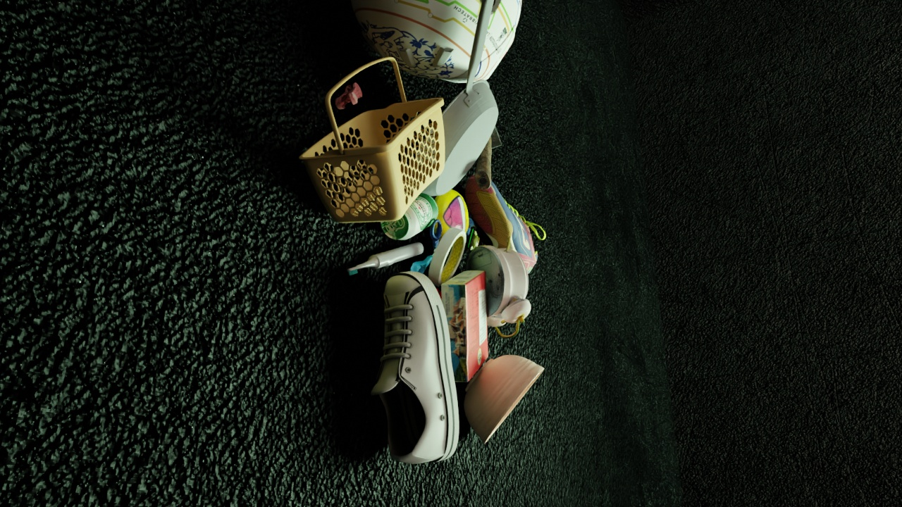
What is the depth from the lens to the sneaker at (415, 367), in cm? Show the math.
Edge pixels: (399, 273), (422, 463)
Real span parallel to the image plane ~ 24.1 cm
Apparent span = sqrt((422 - 399)**2 + (463 - 273)**2) = 191 px
Focal length ~ 650 px
Distance = focal length * real span / apparent span = 650 * 24.1 / 191 = 82.0 cm
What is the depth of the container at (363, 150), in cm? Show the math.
Edge pixels: (377, 59), (376, 222)
Real span parallel to the image plane ~ 20.1 cm
Apparent span = sqrt((377 - 376)**2 + (222 - 59)**2) = 163 px
Distance = focal length * real span / apparent span = 650 * 20.1 / 163 = 80.2 cm
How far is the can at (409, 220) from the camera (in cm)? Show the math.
Edge pixels: (387, 237), (436, 202)
Real span parallel to the image plane ~ 8.5 cm
Apparent span = sqrt((436 - 387)**2 + (237 - 202)**2) = 60 px
Distance = focal length * real span / apparent span = 650 * 8.5 / 60 = 92.1 cm
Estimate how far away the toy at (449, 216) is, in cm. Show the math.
Edge pixels: (452, 189), (460, 229)
Real span parallel to the image plane ~ 6.7 cm
Apparent span = sqrt((460 - 452)**2 + (229 - 189)**2) = 41 px
Distance = focal length * real span / apparent span = 650 * 6.7 / 41 = 106.2 cm
